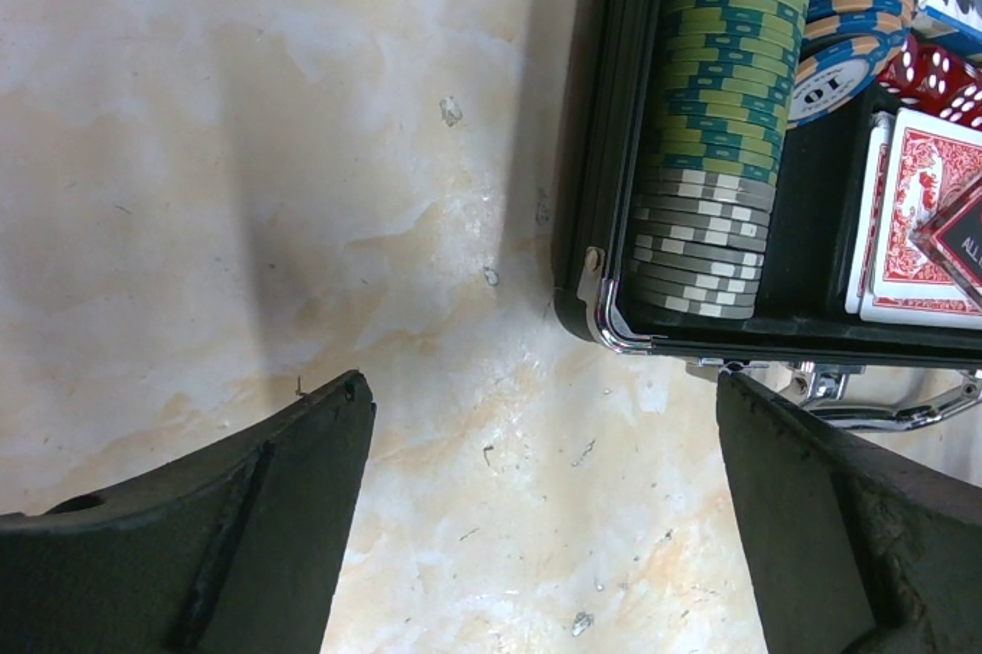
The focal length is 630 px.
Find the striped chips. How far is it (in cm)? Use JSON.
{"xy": [722, 91], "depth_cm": 15.4}
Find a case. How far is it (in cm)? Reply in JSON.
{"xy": [589, 134], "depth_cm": 17.0}
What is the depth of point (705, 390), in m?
0.23
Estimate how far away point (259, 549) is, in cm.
9.0
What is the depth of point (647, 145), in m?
0.16
